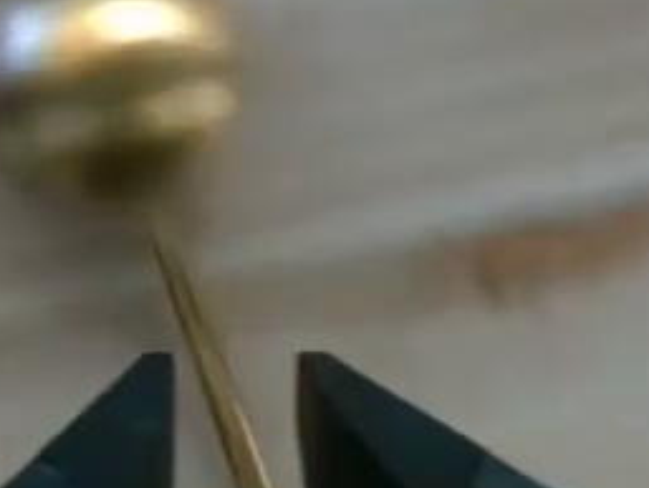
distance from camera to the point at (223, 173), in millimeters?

133

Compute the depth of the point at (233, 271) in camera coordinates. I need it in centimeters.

13.8

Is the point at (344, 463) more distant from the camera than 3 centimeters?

Yes

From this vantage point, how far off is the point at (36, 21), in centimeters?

11.1

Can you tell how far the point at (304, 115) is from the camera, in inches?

5.4

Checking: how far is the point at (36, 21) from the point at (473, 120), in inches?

3.0

